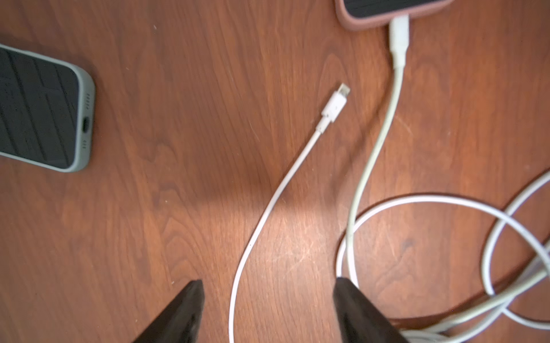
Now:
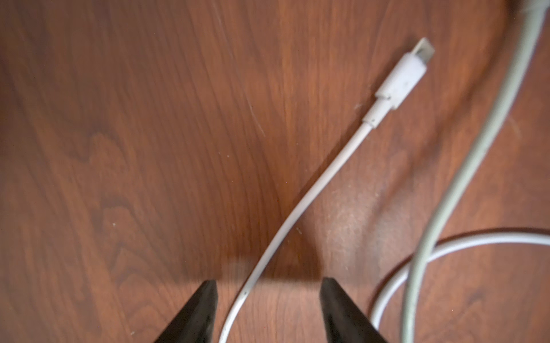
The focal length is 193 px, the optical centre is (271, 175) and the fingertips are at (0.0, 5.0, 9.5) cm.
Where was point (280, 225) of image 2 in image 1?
[271, 197]
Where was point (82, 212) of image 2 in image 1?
[146, 194]
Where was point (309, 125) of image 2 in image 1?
[285, 133]
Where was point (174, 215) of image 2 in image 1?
[204, 193]
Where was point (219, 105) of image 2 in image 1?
[232, 124]
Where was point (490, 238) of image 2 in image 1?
[408, 199]
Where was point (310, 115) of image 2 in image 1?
[285, 128]
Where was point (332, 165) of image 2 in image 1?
[300, 156]
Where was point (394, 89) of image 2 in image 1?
[330, 110]
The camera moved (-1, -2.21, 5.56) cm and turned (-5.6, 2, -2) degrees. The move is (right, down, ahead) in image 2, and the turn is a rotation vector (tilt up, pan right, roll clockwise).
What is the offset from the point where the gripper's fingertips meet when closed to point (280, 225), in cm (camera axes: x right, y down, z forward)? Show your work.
Same point in image 1: (271, 197)
Lens distortion: small
Corrected for the turn = (271, 197) rotated by (5.6, -2, 2) degrees = (264, 178)
Disparity in y = 178 − 225 = -47 px
Pixels from centre = 178 − 175 = 3 px
Depth = (focal length × move down − pixels from centre × move ahead) ÷ disparity = (193 × (-2.21) − 3 × 5.56) ÷ (-47) = (-426.53 − 16.68) ÷ (-47) = -443.21 ÷ (-47) = 9.4 cm
Right of the camera ≈ 0.5 cm
Down from the camera ≈ 2.3 cm
Offset = (right, down, depth) − fingertips = (0.5, 2.3, 9.4) − (0.0, 5.0, 9.5) = (0.5, -2.7, -0.1) cm
Between the fingers? no
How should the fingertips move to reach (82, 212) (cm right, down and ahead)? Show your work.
Same point in image 1: (146, 194)
Lens distortion: small
Corrected for the turn = (146, 194) rotated by (5.6, -2, 2) degrees = (136, 171)
Disparity in x = 136 − 82 = 54 px
Pixels from centre = 136 − 271 = -135 px
Depth = (focal length × move right − pixels from centre × move ahead) ÷ disparity = (193 × (-1) − (-135) × 5.56) ÷ 54 = (-193 − (-750.6)) ÷ 54 = 557.6 ÷ 54 = 10.3 cm
Right of the camera ≈ -10.1 cm
Down from the camera ≈ 1.8 cm
Offset = (right, down, depth) − fingertips = (-10.1, 1.8, 10.3) − (0.0, 5.0, 9.5) = (-10.1, -3.2, 0.8) cm
Between the fingers? no
